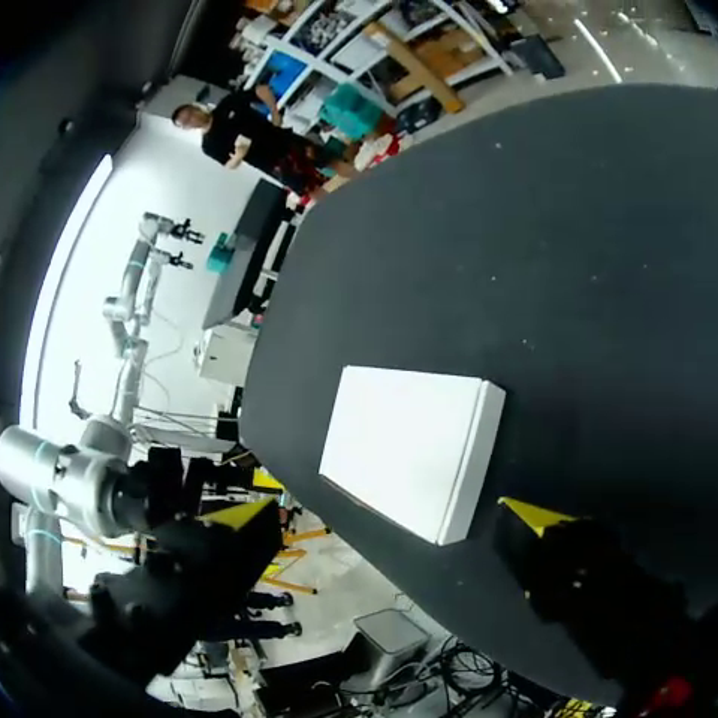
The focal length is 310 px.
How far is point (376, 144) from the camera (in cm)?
210.8
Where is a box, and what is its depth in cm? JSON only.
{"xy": [410, 440], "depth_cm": 29.4}
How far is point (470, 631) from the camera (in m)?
0.23
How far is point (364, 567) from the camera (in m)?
1.38
